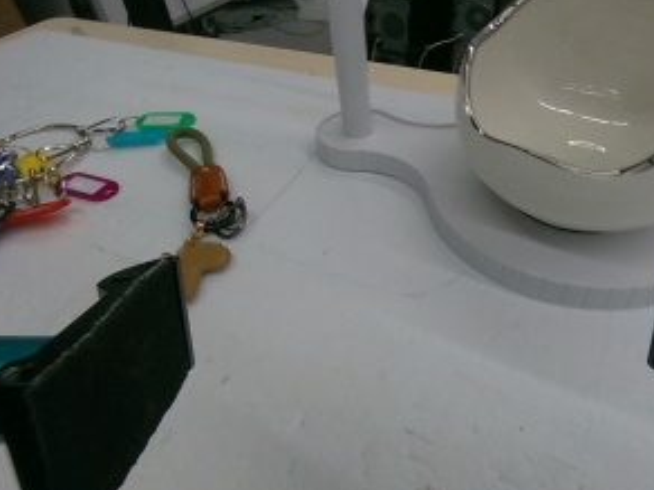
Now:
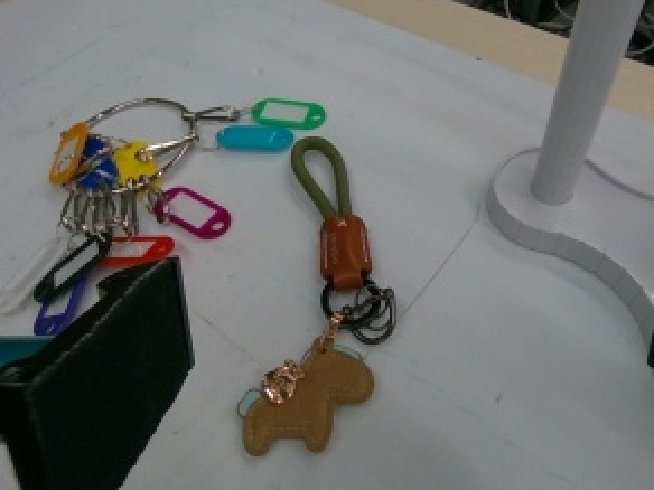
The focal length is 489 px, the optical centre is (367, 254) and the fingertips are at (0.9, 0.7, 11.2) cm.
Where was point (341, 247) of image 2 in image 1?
[205, 182]
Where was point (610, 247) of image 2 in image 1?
[397, 153]
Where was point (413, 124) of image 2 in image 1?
[262, 115]
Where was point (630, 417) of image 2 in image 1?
[416, 246]
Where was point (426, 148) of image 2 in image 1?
[272, 127]
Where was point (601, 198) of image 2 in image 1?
[391, 130]
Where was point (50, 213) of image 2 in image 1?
out of view
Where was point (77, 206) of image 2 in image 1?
out of view
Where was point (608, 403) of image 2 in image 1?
[400, 242]
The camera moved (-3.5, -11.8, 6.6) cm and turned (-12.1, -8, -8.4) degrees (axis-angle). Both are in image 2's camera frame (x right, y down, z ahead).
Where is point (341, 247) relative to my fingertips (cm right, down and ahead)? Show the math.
Match in image 1: (205, 182)
Lens distortion: small
With the camera's turn undone = (205, 182) rotated by (12.1, 8, 8.4) degrees = (291, 57)
Disparity in y = 57 − 247 = -190 px
Pixels from centre = 57 − 254 = -197 px
Depth = (focal length × move down − pixels from centre × move ahead) ÷ disparity = (489 × (-11.8) − (-197) × 6.6) ÷ (-190) = (-5770.2 − (-1300.2)) ÷ (-190) = -4470 ÷ (-190) = 23.5 cm
Right of the camera = (x − centre x) × depth ÷ focal length = (341 − 367) × 23.5 ÷ 489 = -1.2 cm
Down from the camera = (y − centre y) × depth ÷ focal length = (247 − 254) × 23.5 ÷ 489 = -0.3 cm
Offset = (right, down, depth) − fingertips = (-1.2, -0.3, 23.5) − (0.9, 0.7, 11.2) = (-2.1, -1.0, 12.3) cm
Is that point where the fingertips would close? no
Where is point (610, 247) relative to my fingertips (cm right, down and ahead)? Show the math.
Match in image 1: (397, 153)
Lens distortion: small
With the camera's turn undone = (397, 153) rotated by (12.1, 8, 8.4) degrees = (495, 47)
Disparity in y = 47 − 247 = -200 px
Pixels from centre = 47 − 254 = -207 px
Depth = (focal length × move down − pixels from centre × move ahead) ÷ disparity = (489 × (-11.8) − (-207) × 6.6) ÷ (-200) = (-5770.2 − (-1366.2)) ÷ (-200) = -4404 ÷ (-200) = 22.0 cm
Right of the camera = (x − centre x) × depth ÷ focal length = (610 − 367) × 22.0 ÷ 489 = 10.9 cm
Down from the camera = (y − centre y) × depth ÷ focal length = (247 − 254) × 22.0 ÷ 489 = -0.3 cm
Offset = (right, down, depth) − fingertips = (10.9, -0.3, 22.0) − (0.9, 0.7, 11.2) = (10.0, -1.0, 10.8) cm
Is that point where the fingertips would close? no
